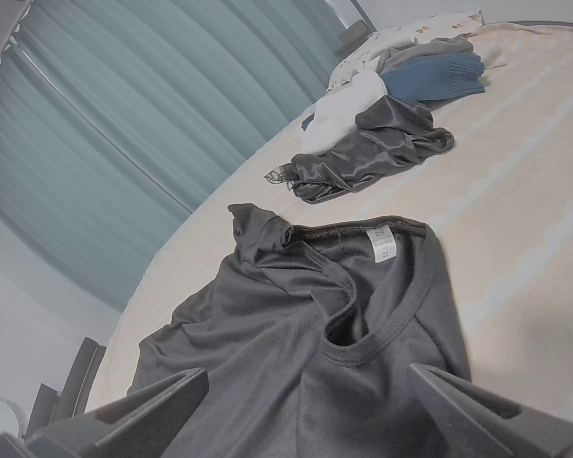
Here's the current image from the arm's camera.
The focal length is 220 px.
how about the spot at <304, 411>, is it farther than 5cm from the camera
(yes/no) yes
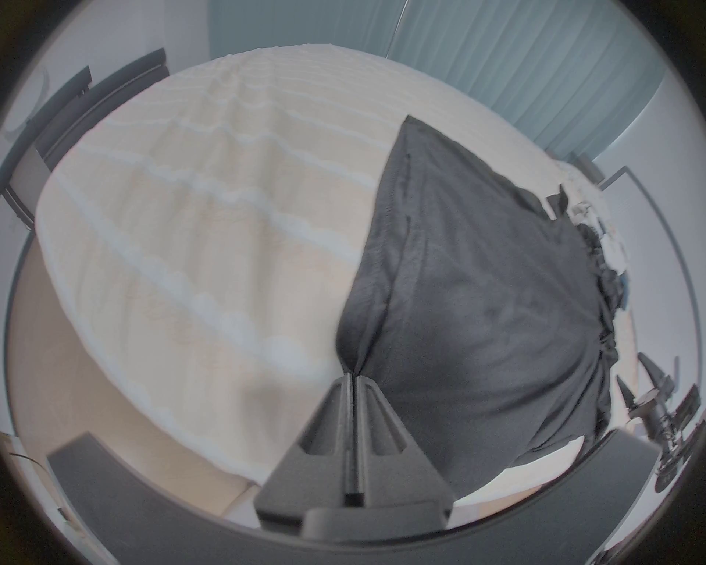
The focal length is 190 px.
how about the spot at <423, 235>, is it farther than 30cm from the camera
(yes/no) no
